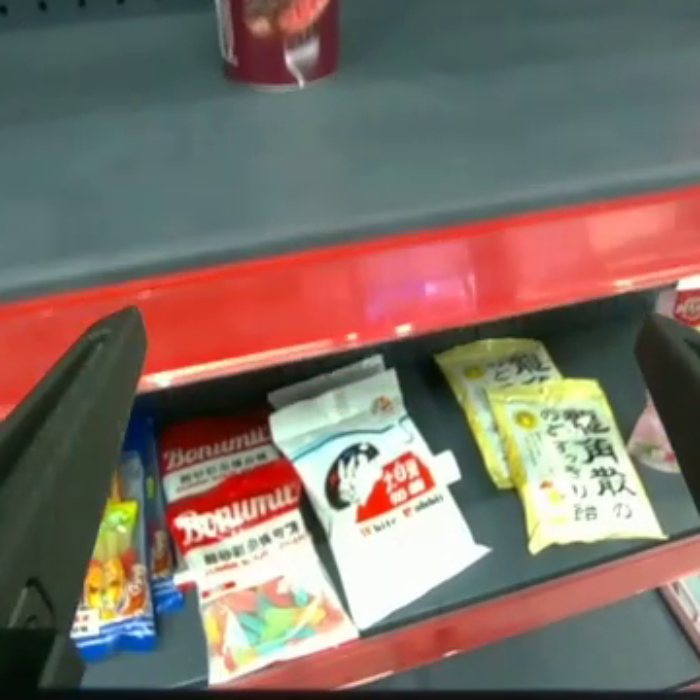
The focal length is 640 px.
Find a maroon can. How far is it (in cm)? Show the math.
Pixel: (277, 32)
Edges: (220, 44), (337, 44)
Size in pixels = 337 - 220 = 117 px
Actual size ~ 6.3 cm
Distance from the camera = focal length * actual size / size in pixels = 640 * 6.3 / 117 = 34.5 cm
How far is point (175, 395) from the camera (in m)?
0.698
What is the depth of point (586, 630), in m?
0.948
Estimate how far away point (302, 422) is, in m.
0.636
